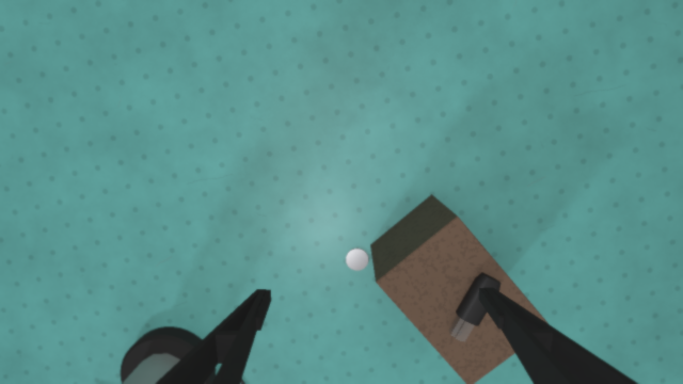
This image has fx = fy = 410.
[request] Is it more than 0.19 m from the camera to the plug seen at [472, 307]? Reply YES or NO.
[reply] YES
[request] Given the coin seen at [356, 259] and the box seen at [439, 281], return the one farther from the camera.
[reply] coin
[request] Tell me how far into the scene point [65, 177] sits, measured from the camera. I need it in m. No need to be exact.
[reply] 0.39
